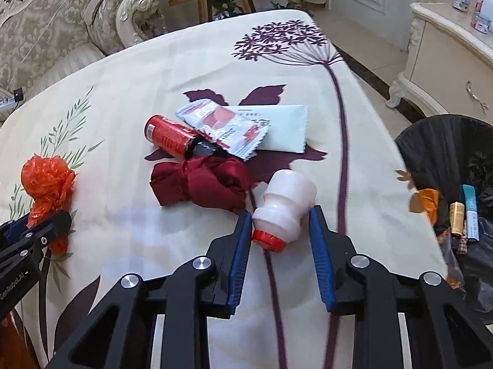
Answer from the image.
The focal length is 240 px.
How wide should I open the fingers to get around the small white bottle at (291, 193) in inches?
0.8
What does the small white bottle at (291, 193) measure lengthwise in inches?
1.6
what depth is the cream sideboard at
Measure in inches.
24.9
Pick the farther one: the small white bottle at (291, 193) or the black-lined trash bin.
black-lined trash bin
